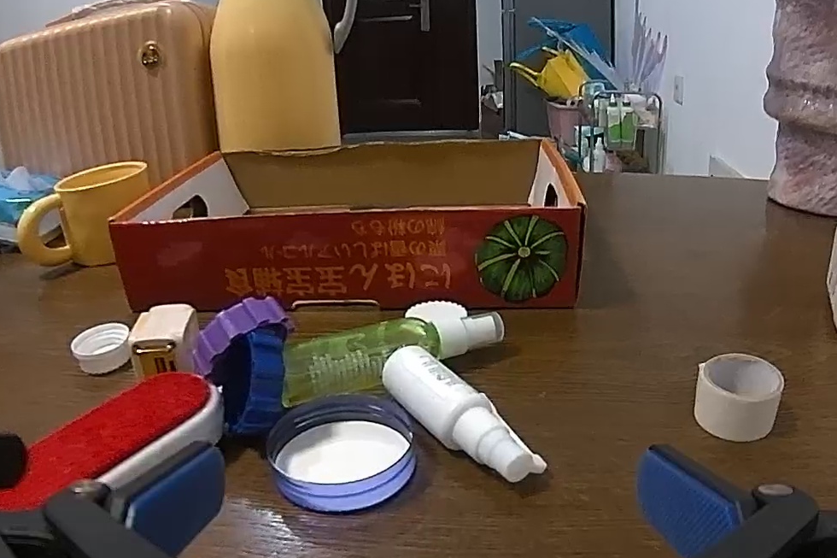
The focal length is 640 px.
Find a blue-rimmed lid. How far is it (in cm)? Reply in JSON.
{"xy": [338, 451], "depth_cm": 28.9}
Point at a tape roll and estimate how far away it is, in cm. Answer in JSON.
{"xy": [718, 405], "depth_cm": 28.1}
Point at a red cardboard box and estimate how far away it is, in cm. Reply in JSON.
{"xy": [395, 224], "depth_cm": 39.7}
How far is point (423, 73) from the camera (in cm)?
469.2
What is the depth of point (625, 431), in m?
0.298
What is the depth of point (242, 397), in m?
0.293
